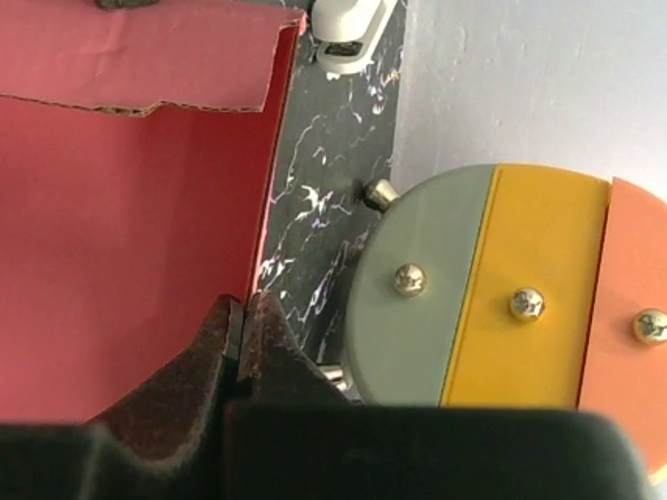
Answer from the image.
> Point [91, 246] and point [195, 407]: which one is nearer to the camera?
Point [195, 407].
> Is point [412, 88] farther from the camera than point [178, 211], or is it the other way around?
Point [412, 88].
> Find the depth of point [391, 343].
46.3 cm.
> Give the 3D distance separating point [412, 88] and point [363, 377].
28.4 cm.
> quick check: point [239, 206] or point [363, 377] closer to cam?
Point [239, 206].
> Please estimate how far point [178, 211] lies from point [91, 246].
2.3 cm.
